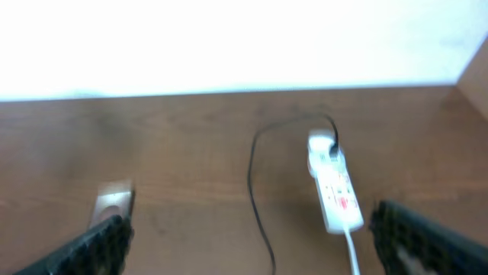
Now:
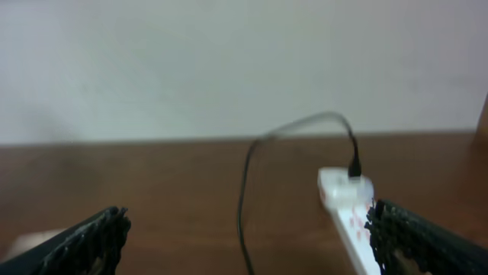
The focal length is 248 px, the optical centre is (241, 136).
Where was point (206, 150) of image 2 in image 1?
[216, 107]
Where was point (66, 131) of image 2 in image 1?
[87, 88]
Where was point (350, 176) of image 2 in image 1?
[330, 153]
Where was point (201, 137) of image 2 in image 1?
[210, 91]
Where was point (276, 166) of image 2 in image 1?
[276, 126]
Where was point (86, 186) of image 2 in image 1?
[125, 147]
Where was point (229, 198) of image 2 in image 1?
[239, 159]
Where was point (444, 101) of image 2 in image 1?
[433, 59]
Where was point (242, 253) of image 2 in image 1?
[252, 206]
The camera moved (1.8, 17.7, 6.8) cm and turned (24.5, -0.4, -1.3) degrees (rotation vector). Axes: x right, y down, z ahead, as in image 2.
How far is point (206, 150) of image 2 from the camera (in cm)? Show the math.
In image 1: (216, 107)
Lens distortion: small
Corrected for the turn = (216, 107) rotated by (-24.5, 0.4, 1.3) degrees = (216, 215)
Disparity in y = 215 - 150 = 65 px
Pixels from centre = 215 - 136 = 79 px
Depth = (focal length * move down - pixels from centre * move ahead) / disparity = (248 * 17.7 - 79 * 6.8) / 65 = (4389.6 - 537.2) / 65 = 3852.4 / 65 = 59.3 cm
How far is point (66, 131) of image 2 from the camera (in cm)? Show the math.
In image 1: (87, 88)
Lens distortion: small
Corrected for the turn = (87, 88) rotated by (-24.5, 0.4, 1.3) degrees = (88, 192)
Disparity in y = 192 - 131 = 61 px
Pixels from centre = 192 - 136 = 56 px
Depth = (focal length * move down - pixels from centre * move ahead) / disparity = (248 * 17.7 - 56 * 6.8) / 61 = (4389.6 - 380.8) / 61 = 4008.8 / 61 = 65.7 cm
